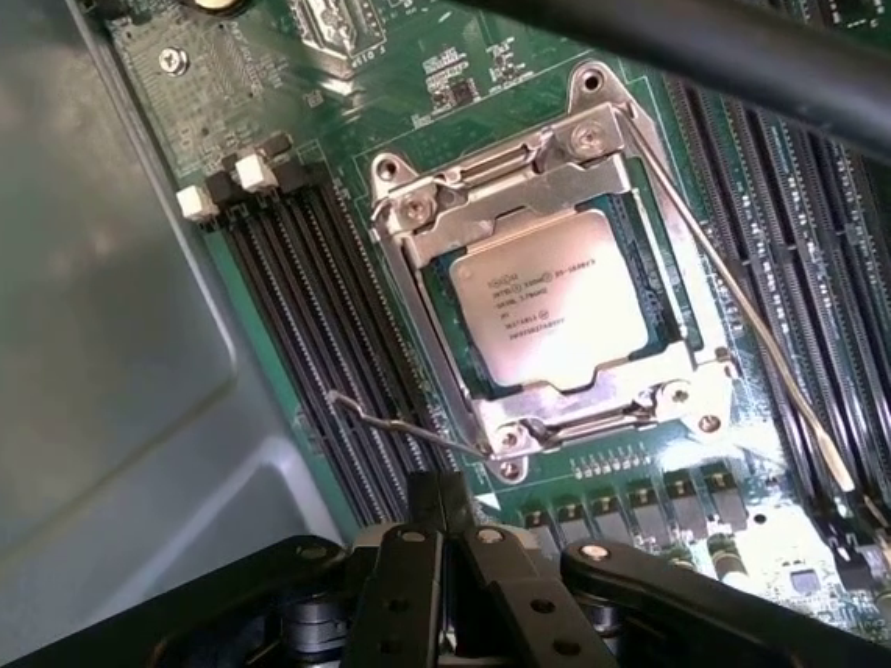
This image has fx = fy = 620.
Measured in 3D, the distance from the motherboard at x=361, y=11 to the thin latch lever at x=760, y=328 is 12.9cm.
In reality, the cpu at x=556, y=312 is 4.3cm wide.
